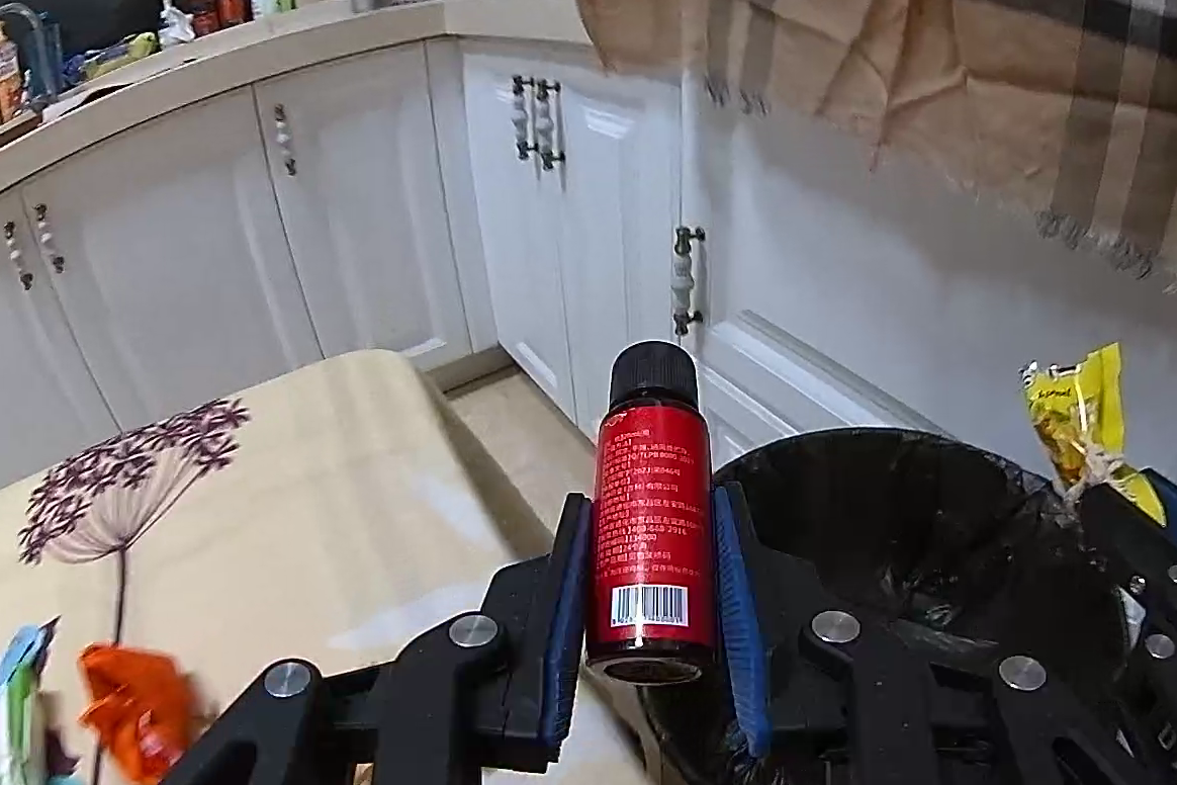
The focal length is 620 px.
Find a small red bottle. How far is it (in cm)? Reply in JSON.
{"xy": [651, 612], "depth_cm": 9.5}
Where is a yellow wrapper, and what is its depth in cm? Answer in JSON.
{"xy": [1078, 420], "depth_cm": 16.0}
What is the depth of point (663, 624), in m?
0.094
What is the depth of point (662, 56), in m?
0.470
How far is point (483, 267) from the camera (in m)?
1.180
